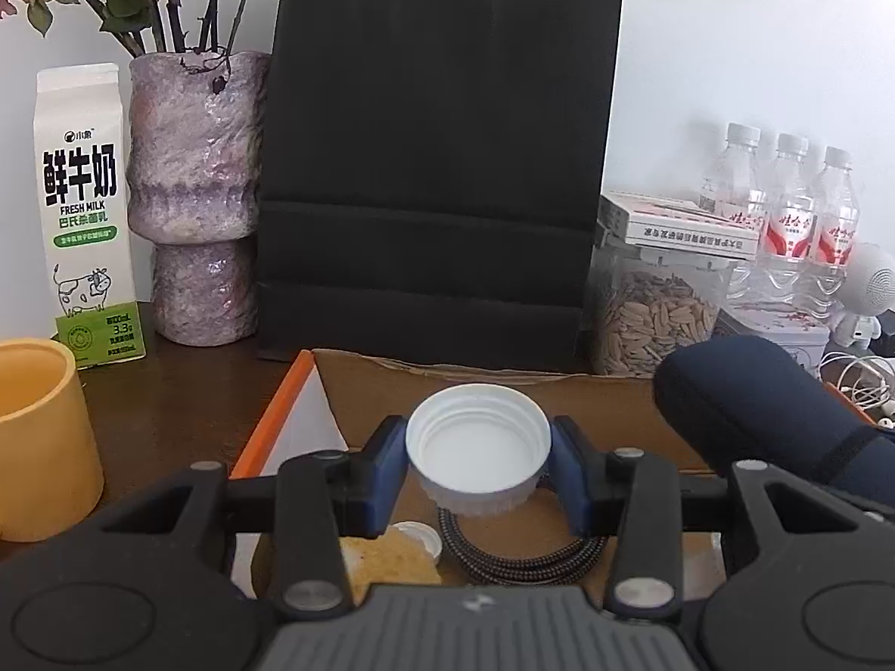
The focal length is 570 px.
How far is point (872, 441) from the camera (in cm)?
13.5
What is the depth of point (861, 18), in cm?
47.0
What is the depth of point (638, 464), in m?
0.095
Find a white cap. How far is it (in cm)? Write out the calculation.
Location: (478, 445)
Opposite edges: (478, 383), (478, 516)
Size in pixels = 516 - 383 = 133 px
Actual size ~ 3.4 cm
Distance from the camera = focal length * actual size / size in pixels = 570 * 3.4 / 133 = 14.6 cm
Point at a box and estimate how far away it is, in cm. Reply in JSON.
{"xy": [363, 384], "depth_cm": 30.5}
